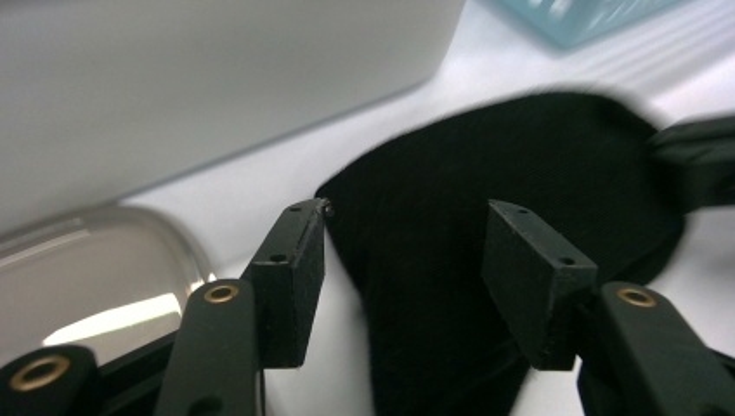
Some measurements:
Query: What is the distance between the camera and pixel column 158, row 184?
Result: 140 millimeters
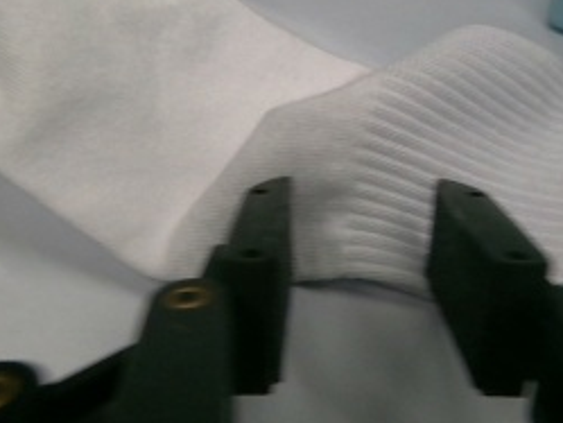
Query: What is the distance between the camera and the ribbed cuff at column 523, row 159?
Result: 100 millimeters
